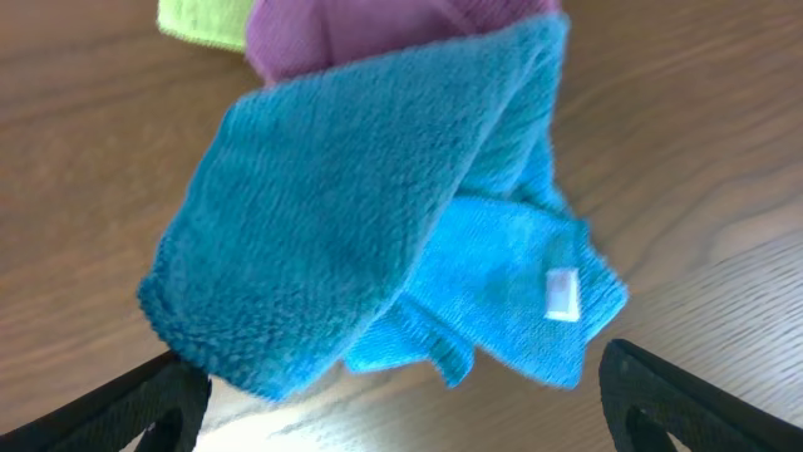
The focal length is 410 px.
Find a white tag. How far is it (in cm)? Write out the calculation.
Position in the image: (561, 276)
Edge pixels: (562, 269), (562, 320)
Apparent span = 320 - 269 = 51 px
Physical span ≈ 2.5 cm
Distance from the camera = focal length * physical span / apparent span = 410 * 2.5 / 51 = 20.1 cm
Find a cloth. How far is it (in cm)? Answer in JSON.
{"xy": [314, 35], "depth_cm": 17.4}
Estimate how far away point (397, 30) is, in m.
0.170
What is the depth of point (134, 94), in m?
0.203
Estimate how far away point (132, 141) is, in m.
0.203
